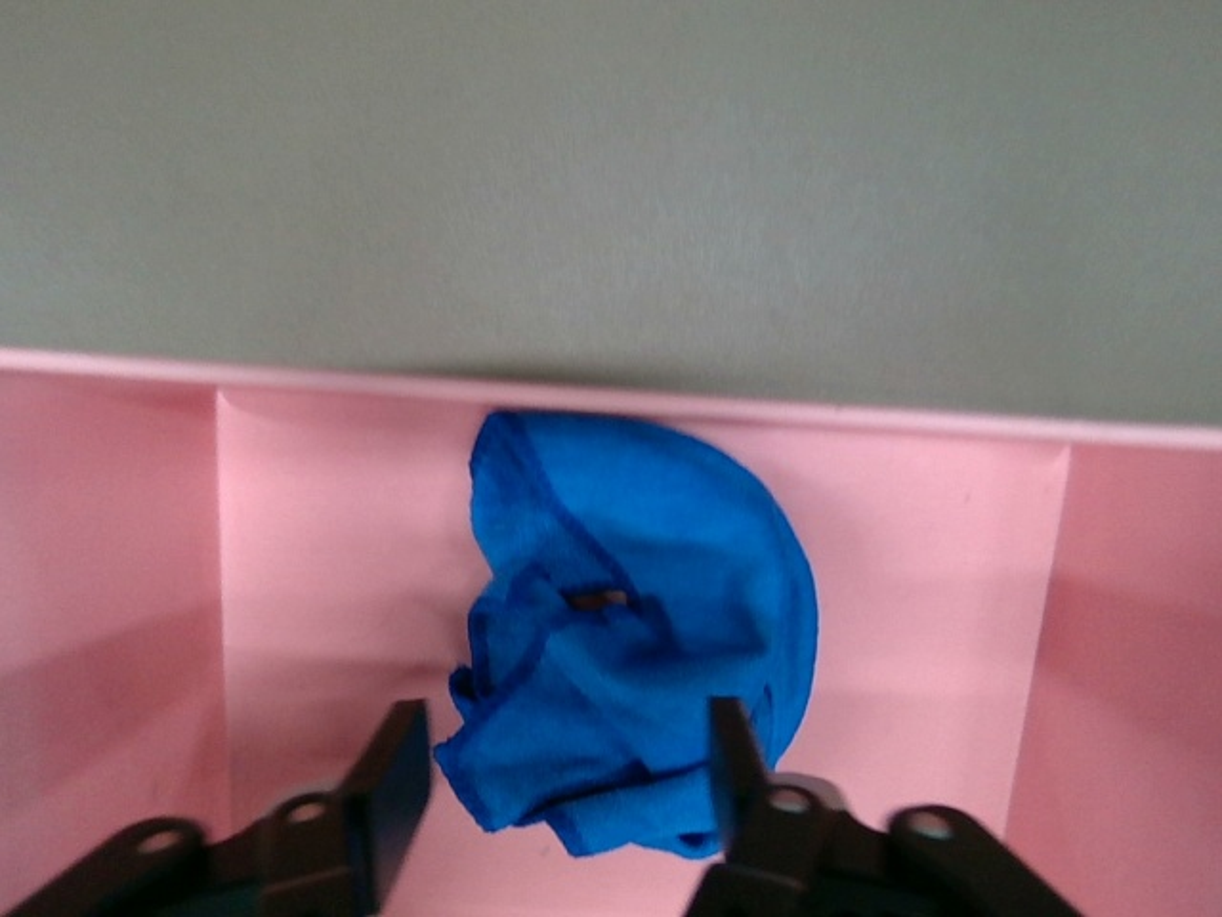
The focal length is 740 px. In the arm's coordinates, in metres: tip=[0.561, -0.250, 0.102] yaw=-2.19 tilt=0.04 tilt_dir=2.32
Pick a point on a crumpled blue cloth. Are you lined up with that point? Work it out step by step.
Crumpled blue cloth: pixel (640, 619)
Spot straight below the gripper: (582, 604)
Error right in the picture ~ 0.018 m
Error up in the picture ~ -0.005 m
Picture right, in the arm's axes = (cos(yaw), sin(yaw)) = (cos(-2.19), sin(-2.19)) = (-0.580, -0.814)
Picture up, in the arm's axes = (-sin(yaw), cos(yaw)) = (0.814, -0.580)
Move = error right * picture right + error up * picture up = 0.018 * (-0.580, -0.814) + (-0.005) * (0.814, -0.580) = (-0.015, -0.012) m
Target = tip + move = (0.561, -0.250) + (-0.015, -0.012) = (0.546, -0.262) m
Distance to move = sqrt((-0.015)**2 + (-0.012)**2) = 0.019 m
Lined up (within 0.02 m)? 0.019 < 0.02, so yes
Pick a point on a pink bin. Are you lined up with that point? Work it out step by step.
Pink bin: pixel (955, 575)
Spot straight below the gripper: (582, 604)
Error right in the picture ~ 0.135 m
Error up in the picture ~ -0.002 m
Picture right, in the arm's axes = (cos(yaw), sin(yaw)) = (cos(-2.19), sin(-2.19)) = (-0.580, -0.814)
Picture up, in the arm's axes = (-sin(yaw), cos(yaw)) = (0.814, -0.580)
Move = error right * picture right + error up * picture up = 0.135 * (-0.580, -0.814) + (-0.002) * (0.814, -0.580) = (-0.080, -0.109) m
Target = tip + move = (0.561, -0.250) + (-0.080, -0.109) = (0.481, -0.359) m
Distance to move = sqrt((-0.080)**2 + (-0.109)**2) = 0.135 m
Lined up (within 0.02 m)? 0.135 >= 0.02, so no
